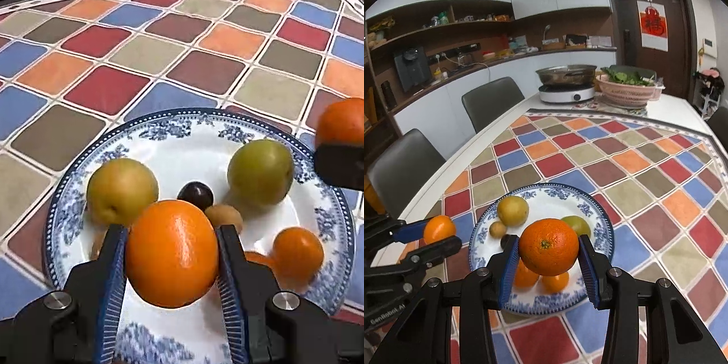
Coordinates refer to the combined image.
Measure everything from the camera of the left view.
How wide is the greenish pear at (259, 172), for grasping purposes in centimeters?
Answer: 4.7 cm.
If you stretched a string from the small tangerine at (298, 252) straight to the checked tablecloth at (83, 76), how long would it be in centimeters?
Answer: 28.3 cm.
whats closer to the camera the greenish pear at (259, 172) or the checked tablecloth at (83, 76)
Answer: The greenish pear.
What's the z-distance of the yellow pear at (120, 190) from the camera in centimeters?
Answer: 21.9 cm.
